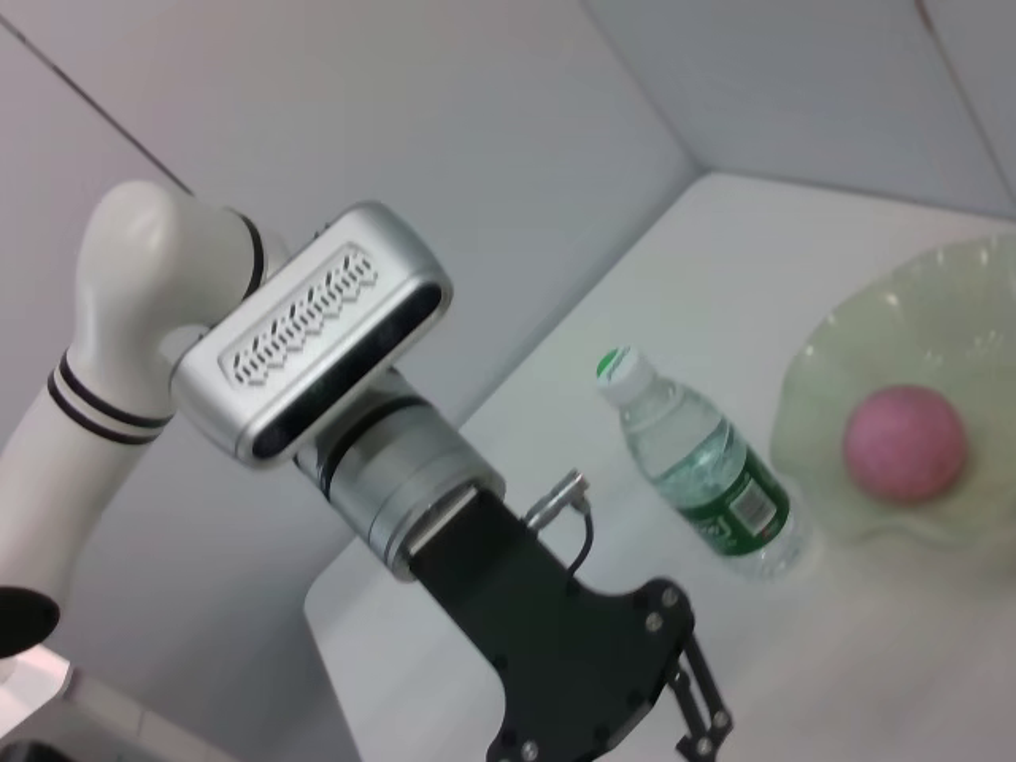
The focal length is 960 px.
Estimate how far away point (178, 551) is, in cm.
90.2
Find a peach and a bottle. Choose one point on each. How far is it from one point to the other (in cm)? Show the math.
Peach: pixel (905, 445), depth ≈ 53.3 cm
Bottle: pixel (699, 475), depth ≈ 54.9 cm
Difference in the image plane ≈ 11.1 cm
Depth difference = 54.9 - 53.3 = 1.6 cm
Total distance = sqrt(difference in the image plane^2 + depth difference^2) = sqrt(11.1^2 + 1.6^2) = 11.2 cm
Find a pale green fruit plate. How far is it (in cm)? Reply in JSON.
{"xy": [826, 397], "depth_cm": 61.1}
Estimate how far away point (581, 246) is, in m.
0.981
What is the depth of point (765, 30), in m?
0.709
